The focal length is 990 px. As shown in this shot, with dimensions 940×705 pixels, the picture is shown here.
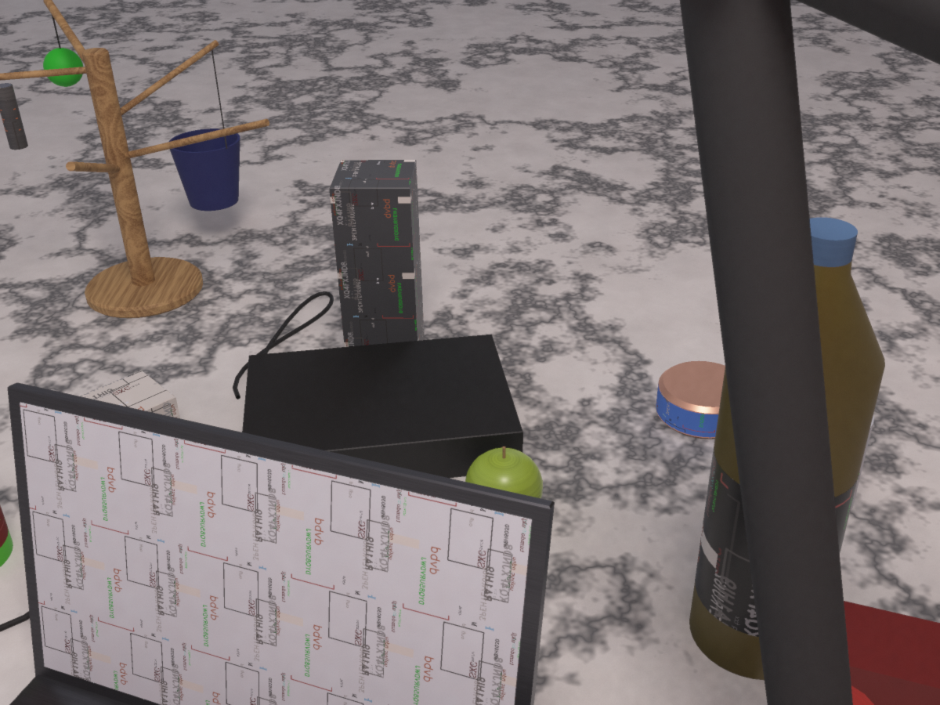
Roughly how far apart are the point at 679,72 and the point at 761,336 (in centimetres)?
157.5

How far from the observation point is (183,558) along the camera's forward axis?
0.590 meters

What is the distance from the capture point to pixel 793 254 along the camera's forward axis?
0.403 metres

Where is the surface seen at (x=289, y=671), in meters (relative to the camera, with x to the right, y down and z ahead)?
(-0.107, 0.189, 0.587)

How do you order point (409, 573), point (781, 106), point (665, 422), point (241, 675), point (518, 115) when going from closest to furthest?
point (781, 106) → point (409, 573) → point (241, 675) → point (665, 422) → point (518, 115)

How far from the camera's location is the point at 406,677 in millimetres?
558

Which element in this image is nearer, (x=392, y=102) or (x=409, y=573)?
(x=409, y=573)

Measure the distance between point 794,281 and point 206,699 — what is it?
0.439 metres

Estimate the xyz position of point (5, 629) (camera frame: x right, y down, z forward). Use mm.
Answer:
(-334, 199, 714)

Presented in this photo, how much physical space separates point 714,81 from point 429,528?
26.8 cm

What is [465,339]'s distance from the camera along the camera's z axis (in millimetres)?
970

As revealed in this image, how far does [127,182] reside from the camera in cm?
107.5

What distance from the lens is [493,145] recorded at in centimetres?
155.5

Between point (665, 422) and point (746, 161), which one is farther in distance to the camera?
point (665, 422)

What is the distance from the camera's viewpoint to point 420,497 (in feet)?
1.706

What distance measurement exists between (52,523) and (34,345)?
0.495m

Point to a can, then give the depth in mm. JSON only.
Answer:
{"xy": [691, 398], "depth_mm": 891}

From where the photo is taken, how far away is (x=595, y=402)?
3.115 ft
